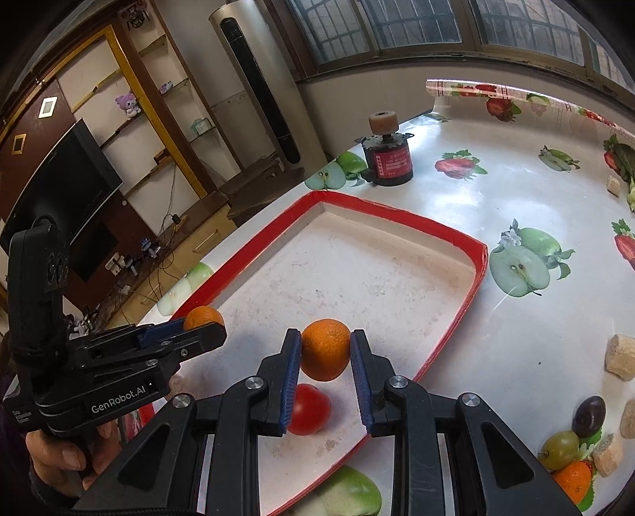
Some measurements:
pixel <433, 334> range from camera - 15 centimetres
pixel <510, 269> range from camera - 16 centimetres
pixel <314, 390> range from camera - 13 centimetres
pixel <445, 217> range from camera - 22 centimetres
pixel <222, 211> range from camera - 157 centimetres
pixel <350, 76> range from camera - 122 centimetres
